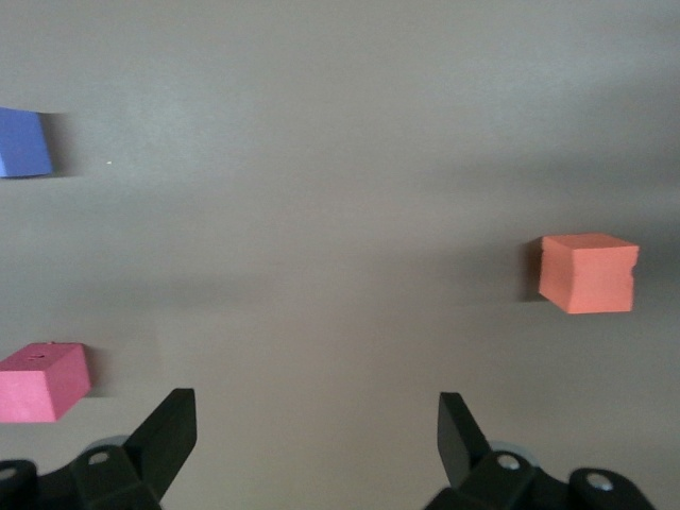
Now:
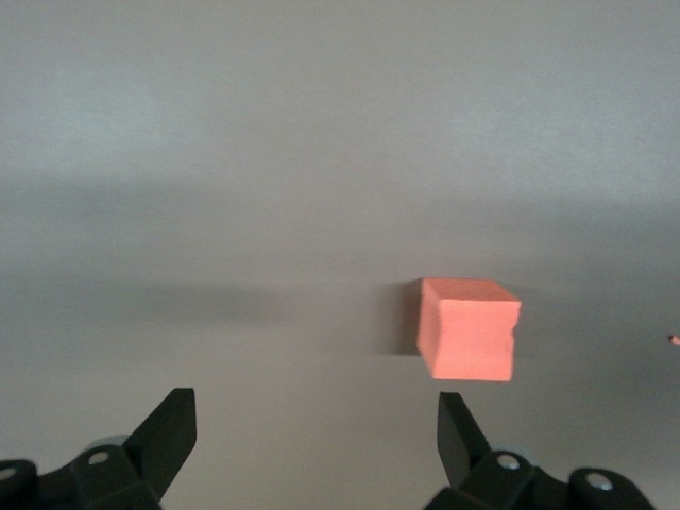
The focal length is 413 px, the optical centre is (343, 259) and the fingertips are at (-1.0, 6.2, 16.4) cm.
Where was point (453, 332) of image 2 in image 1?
[581, 276]
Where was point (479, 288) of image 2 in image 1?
[596, 239]
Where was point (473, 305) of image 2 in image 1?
[596, 252]
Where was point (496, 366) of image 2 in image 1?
[619, 300]
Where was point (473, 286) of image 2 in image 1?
[590, 238]
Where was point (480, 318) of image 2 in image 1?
[603, 262]
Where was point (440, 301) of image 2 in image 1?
[571, 251]
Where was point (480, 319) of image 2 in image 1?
[603, 263]
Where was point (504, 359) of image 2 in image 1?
[625, 294]
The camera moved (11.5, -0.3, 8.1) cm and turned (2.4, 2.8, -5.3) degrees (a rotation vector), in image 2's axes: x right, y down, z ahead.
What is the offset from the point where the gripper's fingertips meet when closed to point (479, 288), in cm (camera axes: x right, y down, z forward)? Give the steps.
In image 1: (596, 239)
Lens distortion: small
With the camera's turn undone = (596, 239) rotated by (-2.4, -2.8, 5.3) degrees = (569, 278)
Disparity in x = 569 - 479 = 90 px
Pixels from centre = 569 - 343 = 226 px
Depth = (focal length × move right - pixels from centre × move ahead) / disparity = (413 × 11.5 - 226 × 8.1) / 90 = (4749.5 - 1830.6) / 90 = 2918.9 / 90 = 32.4 cm
Right of the camera = (x - centre x) × depth / focal length = (479 - 343) × 32.4 / 413 = 10.7 cm
Down from the camera = (y - centre y) × depth / focal length = (288 - 259) × 32.4 / 413 = 2.3 cm
From the fingertips = (right, down, depth) - fingertips = (10.7, 2.3, 32.4) - (-1.0, 6.2, 16.4) = (11.7, -3.9, 16.0) cm
Would closing now pinch that exact spot? no
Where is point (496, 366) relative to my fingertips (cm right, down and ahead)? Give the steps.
In image 1: (619, 300)
Lens distortion: small
With the camera's turn undone = (619, 300) rotated by (-2.4, -2.8, 5.3) degrees = (587, 340)
Disparity in x = 587 - 496 = 91 px
Pixels from centre = 587 - 343 = 244 px
Depth = (focal length × move right - pixels from centre × move ahead) / disparity = (413 × 11.5 - 244 × 8.1) / 91 = (4749.5 - 1976.4) / 91 = 2773.1 / 91 = 30.5 cm
Right of the camera = (x - centre x) × depth / focal length = (496 - 343) × 30.5 / 413 = 11.3 cm
Down from the camera = (y - centre y) × depth / focal length = (366 - 259) × 30.5 / 413 = 7.9 cm
From the fingertips = (right, down, depth) - fingertips = (11.3, 7.9, 30.5) - (-1.0, 6.2, 16.4) = (12.3, 1.7, 14.1) cm
Would closing now pinch that exact spot? no
